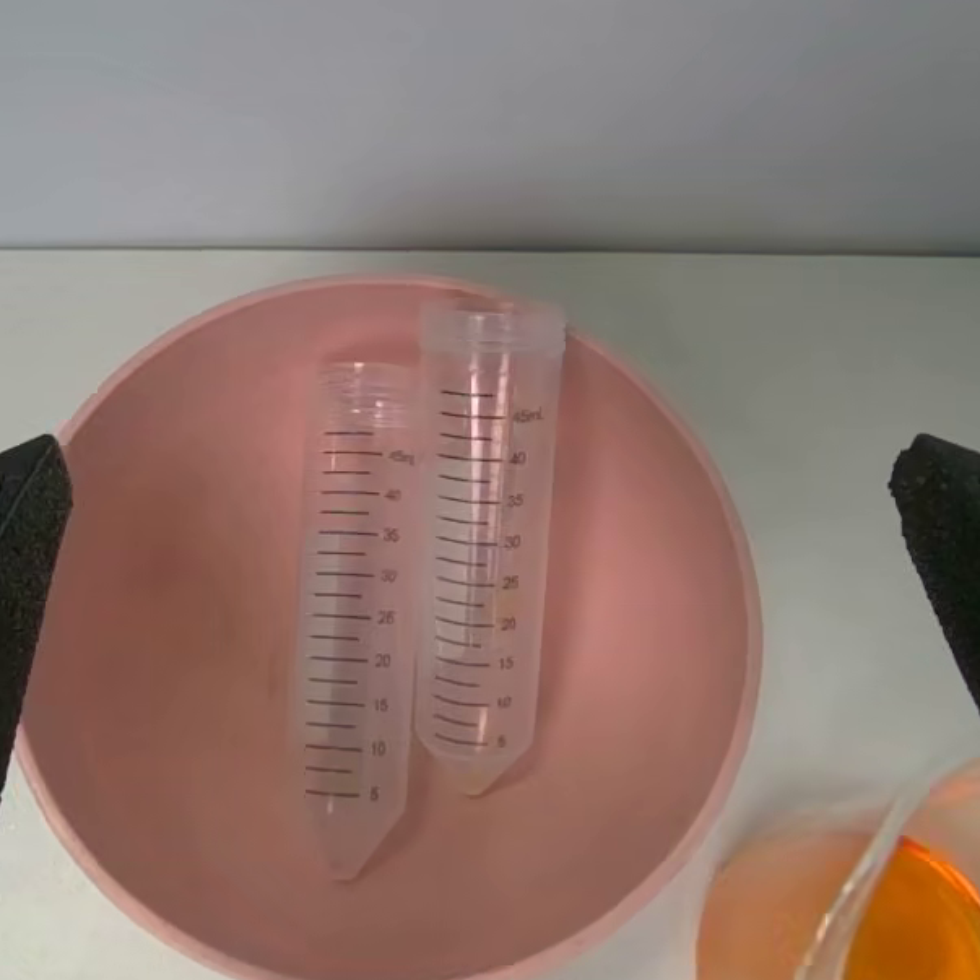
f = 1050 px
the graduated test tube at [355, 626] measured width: 1.1 inches
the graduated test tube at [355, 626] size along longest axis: 4.7 inches
